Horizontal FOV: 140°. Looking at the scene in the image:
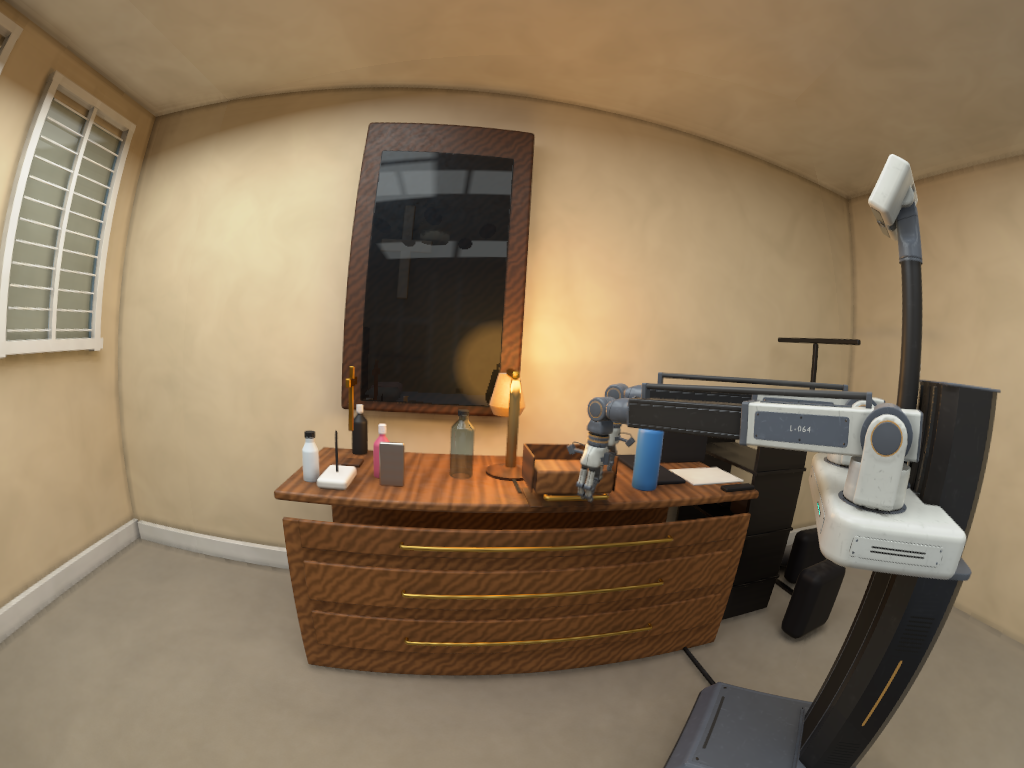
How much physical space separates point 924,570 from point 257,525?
8.752 feet

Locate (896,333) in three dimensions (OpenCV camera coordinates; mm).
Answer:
(2658, -349, 2018)

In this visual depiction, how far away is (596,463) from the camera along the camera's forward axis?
1.053 meters

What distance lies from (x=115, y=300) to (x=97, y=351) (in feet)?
1.089

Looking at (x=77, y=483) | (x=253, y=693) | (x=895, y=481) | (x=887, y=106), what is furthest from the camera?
(x=77, y=483)

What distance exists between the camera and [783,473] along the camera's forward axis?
65.39 inches

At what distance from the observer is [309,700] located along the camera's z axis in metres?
1.094

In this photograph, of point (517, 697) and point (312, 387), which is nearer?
point (517, 697)

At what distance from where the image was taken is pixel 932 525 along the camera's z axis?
409 mm

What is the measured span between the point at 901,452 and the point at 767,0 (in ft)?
5.364

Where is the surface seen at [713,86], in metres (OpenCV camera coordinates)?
(1.013, -1.496, 1.563)

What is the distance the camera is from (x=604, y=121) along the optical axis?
2020mm

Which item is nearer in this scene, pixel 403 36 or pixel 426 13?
pixel 426 13

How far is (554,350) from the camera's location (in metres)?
2.107

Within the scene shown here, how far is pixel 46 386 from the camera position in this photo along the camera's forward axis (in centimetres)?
113.4

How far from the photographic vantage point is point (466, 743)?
1028mm

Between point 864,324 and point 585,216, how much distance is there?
2.288 meters

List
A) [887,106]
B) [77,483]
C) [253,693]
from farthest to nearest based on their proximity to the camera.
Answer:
[77,483], [887,106], [253,693]

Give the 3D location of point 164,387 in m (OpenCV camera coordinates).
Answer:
(-1.969, 0.020, 1.803)

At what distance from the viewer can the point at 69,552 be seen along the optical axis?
1181 millimetres

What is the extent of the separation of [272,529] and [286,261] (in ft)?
4.764

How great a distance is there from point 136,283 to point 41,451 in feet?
3.659
